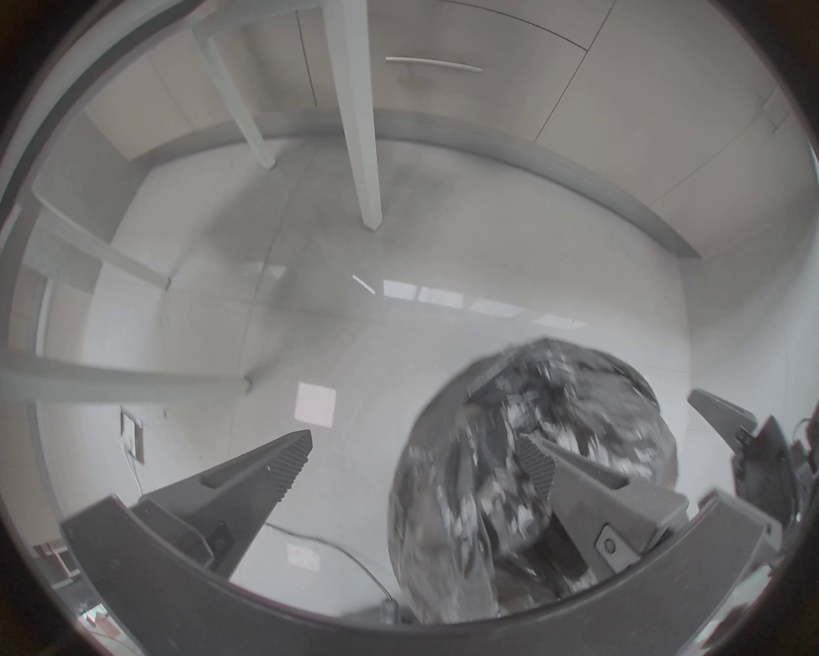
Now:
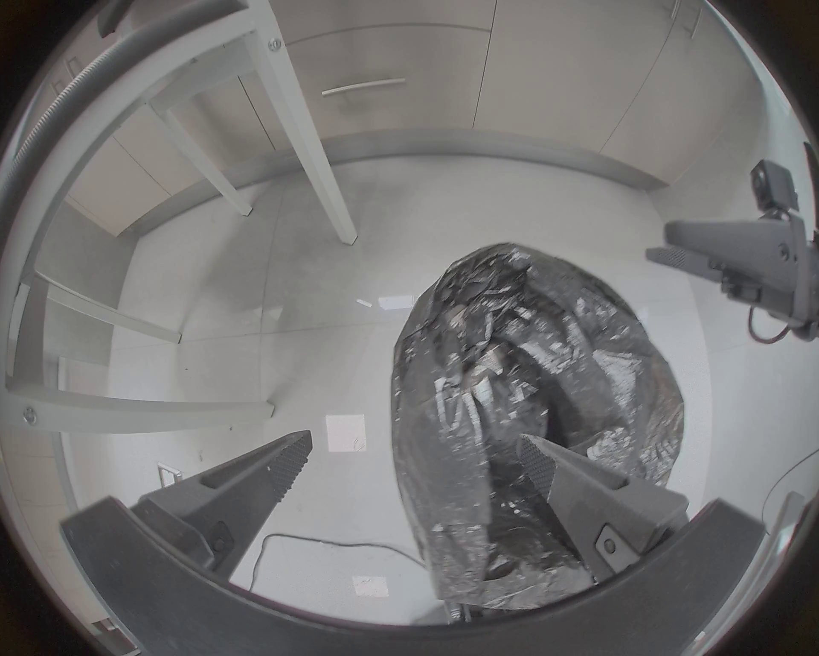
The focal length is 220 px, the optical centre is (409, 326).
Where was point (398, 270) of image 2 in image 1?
[416, 272]
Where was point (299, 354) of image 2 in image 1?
[289, 335]
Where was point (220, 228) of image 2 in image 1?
[237, 175]
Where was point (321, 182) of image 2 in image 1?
[359, 155]
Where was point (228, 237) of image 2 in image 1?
[243, 187]
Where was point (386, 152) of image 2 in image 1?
[434, 141]
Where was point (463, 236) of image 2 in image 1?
[492, 254]
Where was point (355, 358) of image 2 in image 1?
[349, 355]
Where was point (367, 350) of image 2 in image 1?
[362, 350]
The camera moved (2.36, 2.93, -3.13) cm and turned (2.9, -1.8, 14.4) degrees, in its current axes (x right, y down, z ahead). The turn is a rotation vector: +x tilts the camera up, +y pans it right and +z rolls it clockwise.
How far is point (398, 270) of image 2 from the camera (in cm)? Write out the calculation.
In image 1: (416, 272)
Lens distortion: small
Corrected for the turn = (416, 272) rotated by (-2.9, 1.8, -14.4) degrees = (411, 283)
Shift in x = 411 − 398 = 13 px
Pixels from centre = 411 − 409 = 2 px
Depth = (focal length × move right − pixels from centre × move ahead) / shift = (220 × 2.36 − 2 × (-3.13)) / 13 = (519.2 − (-6.26)) / 13 = 525.46 / 13 = 40.4 cm
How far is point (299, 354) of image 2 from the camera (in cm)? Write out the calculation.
In image 1: (289, 335)
Lens distortion: too large to triangulate
Depth by eye ≈ 37.5 cm
